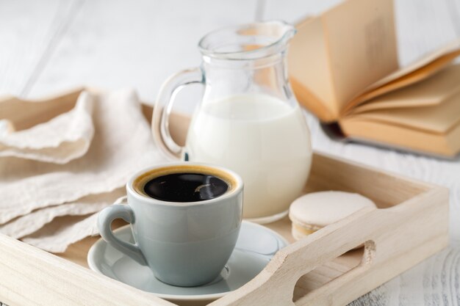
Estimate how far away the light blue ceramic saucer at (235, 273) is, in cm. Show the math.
Opposite edges: (88, 251), (285, 246)
True size: about 12.7 cm
Size in the image = sqrt((285 - 88)^2 + (251 - 246)^2) = 197 px
Focal length: about 1230 px
Distance = focal length * true size / size in the image = 1230 * 12.7 / 197 = 79.3 cm
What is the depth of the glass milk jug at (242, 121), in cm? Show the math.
Opposite edges: (261, 21), (261, 223)
True size: about 14.6 cm
Size in the image = 223 - 21 = 202 px
Distance = focal length * true size / size in the image = 1230 * 14.6 / 202 = 88.9 cm
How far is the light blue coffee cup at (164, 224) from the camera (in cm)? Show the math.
Opposite edges: (97, 222), (242, 222)
True size: about 8.9 cm
Size in the image = 242 - 97 = 145 px
Distance = focal length * true size / size in the image = 1230 * 8.9 / 145 = 75.5 cm
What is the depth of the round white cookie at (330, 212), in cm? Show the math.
Opposite edges: (292, 235), (372, 201)
True size: about 6.1 cm
Size in the image = sqrt((372 - 292)^2 + (235 - 201)^2) = 87 px
Distance = focal length * true size / size in the image = 1230 * 6.1 / 87 = 86.2 cm
